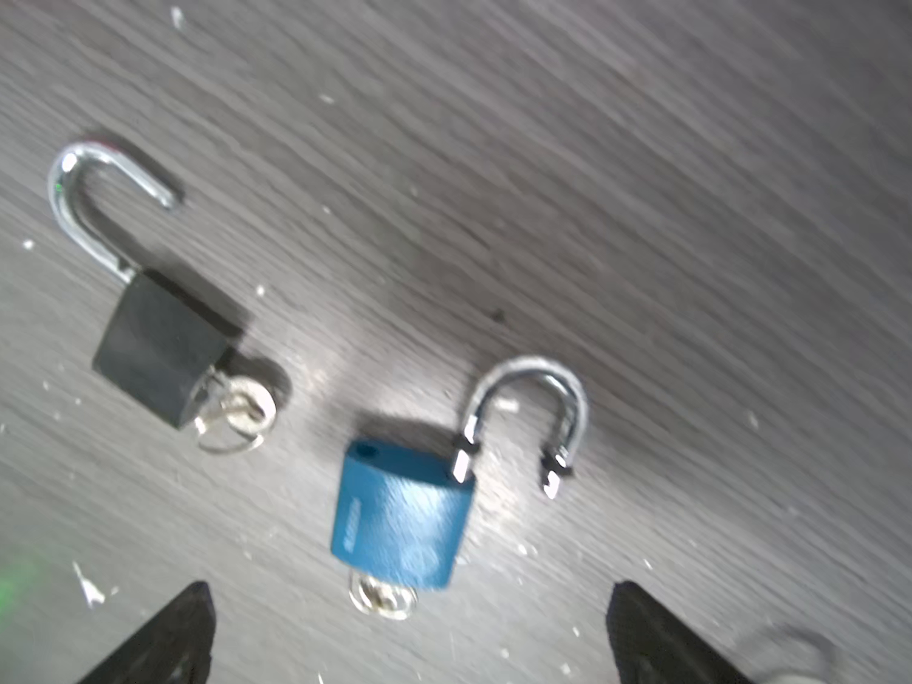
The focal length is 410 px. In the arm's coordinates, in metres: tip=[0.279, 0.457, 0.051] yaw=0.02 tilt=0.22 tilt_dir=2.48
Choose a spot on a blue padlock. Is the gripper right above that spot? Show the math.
Blue padlock: pixel (406, 494)
Where the gripper would land: (425, 536)
Gap right in the image ≈ -0.005 m
Gap up in the image ≈ 0.012 m
Image right, in the arm's axes = (cos(yaw), sin(yaw)) = (cos(0.02), sin(0.02)) = (1.000, 0.020)
Image up, in the arm's axes = (-sin(yaw), cos(yaw)) = (-0.020, 1.000)
Move = gap right × image right + gap up × image up = -0.005 × (1.000, 0.020) + 0.012 × (-0.020, 1.000) = (-0.005, 0.012) m
Goal = tip + move = (0.279, 0.457) + (-0.005, 0.012) = (0.274, 0.469) m
Length of the move = √((-0.005)² + 0.012²) = 0.013 m
Lined up (within 0.02 m)? 0.013 < 0.02, so yes
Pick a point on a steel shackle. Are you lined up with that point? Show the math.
Steel shackle: pixel (560, 449)
Where the gripper would land: (425, 536)
Gap right in the image ≈ 0.036 m
Gap up in the image ≈ 0.020 m
Image right, in the arm's axes = (cos(yaw), sin(yaw)) = (cos(0.02), sin(0.02)) = (1.000, 0.020)
Image up, in the arm's axes = (-sin(yaw), cos(yaw)) = (-0.020, 1.000)
Move = gap right × image right + gap up × image up = 0.036 × (1.000, 0.020) + 0.020 × (-0.020, 1.000) = (0.036, 0.021) m
Goal = tip + move = (0.279, 0.457) + (0.036, 0.021) = (0.315, 0.478) m
Length of the move = √(0.036² + 0.021²) = 0.042 m
Lined up (within 0.02 m)? 0.042 ≥ 0.02, so no
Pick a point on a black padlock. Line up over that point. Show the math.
Black padlock: pixel (163, 347)
Where the gripper would land: (425, 536)
Gap right in the image ≈ -0.068 m
Gap up in the image ≈ 0.048 m
Image right, in the arm's axes = (cos(yaw), sin(yaw)) = (cos(0.02), sin(0.02)) = (1.000, 0.020)
Image up, in the arm's axes = (-sin(yaw), cos(yaw)) = (-0.020, 1.000)
Move = gap right × image right + gap up × image up = -0.068 × (1.000, 0.020) + 0.048 × (-0.020, 1.000) = (-0.069, 0.047) m
Goal = tip + move = (0.279, 0.457) + (-0.069, 0.047) = (0.210, 0.504) m
Length of the move = √((-0.069)² + 0.047²) = 0.083 m
Lined up to begin with (within 0.02 m)? 0.083 ≥ 0.02, so no
